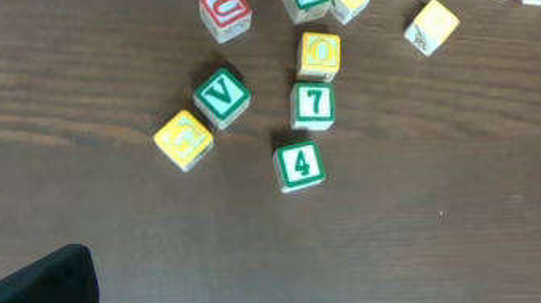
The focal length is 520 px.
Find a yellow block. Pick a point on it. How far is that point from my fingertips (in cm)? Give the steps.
Where the fingertips would meet: at (333, 274), depth ≈ 9.5 cm
Yellow block: at (319, 43), depth ≈ 40.6 cm
Ahead = object depth − fingertip depth = 40.6 − 9.5 = 31.1 cm
Right of the fingertips ≈ -1.4 cm
Down from the fingertips ≈ -7.1 cm
Distance = √(ahead² + right² + down²) = √(31.1² + (-1.4)² + (-7.1)²) = 31.9 cm
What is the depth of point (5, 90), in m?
0.38
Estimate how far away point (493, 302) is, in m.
0.41
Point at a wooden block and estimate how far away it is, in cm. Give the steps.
Position in the image: (184, 139)
Edges: (167, 123), (201, 157)
Size in the image = √((201 − 167)² + (157 − 123)²) = 48 px
Physical size ≈ 3.4 cm
Distance = focal length × physical size / size in the image = 520 × 3.4 / 48 = 36.8 cm
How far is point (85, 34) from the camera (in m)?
0.40
